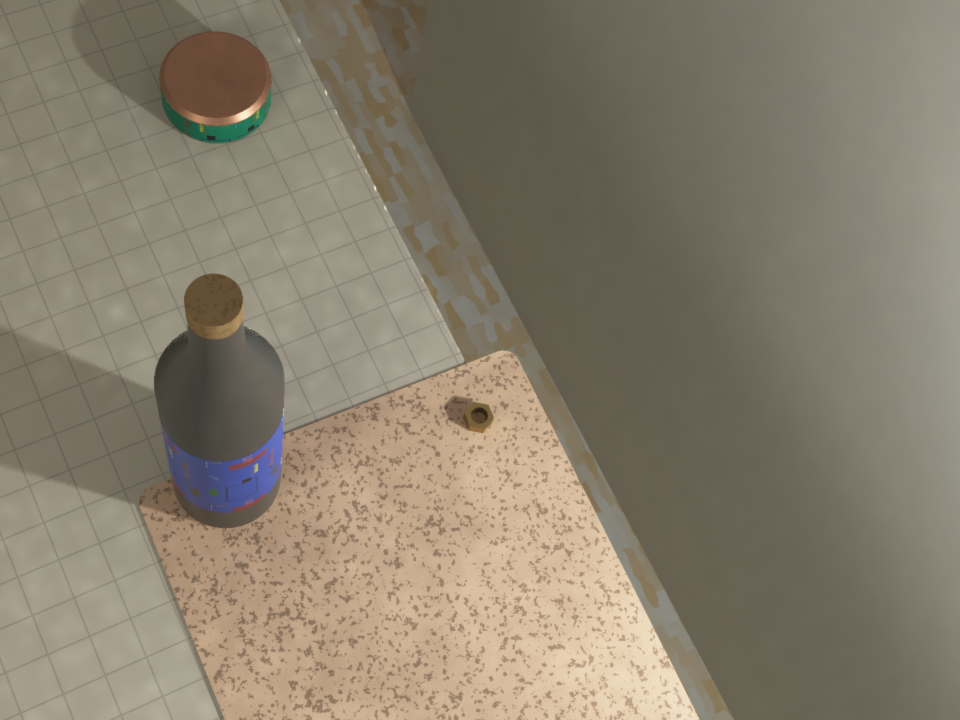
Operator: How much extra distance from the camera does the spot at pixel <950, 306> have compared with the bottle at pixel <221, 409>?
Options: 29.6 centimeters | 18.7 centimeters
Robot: 29.6 centimeters
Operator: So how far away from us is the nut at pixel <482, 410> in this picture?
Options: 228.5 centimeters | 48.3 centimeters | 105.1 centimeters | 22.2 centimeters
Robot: 105.1 centimeters
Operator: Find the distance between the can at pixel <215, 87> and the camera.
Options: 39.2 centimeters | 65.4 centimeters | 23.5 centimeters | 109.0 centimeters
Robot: 109.0 centimeters
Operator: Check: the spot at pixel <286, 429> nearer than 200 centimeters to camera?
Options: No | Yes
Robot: Yes
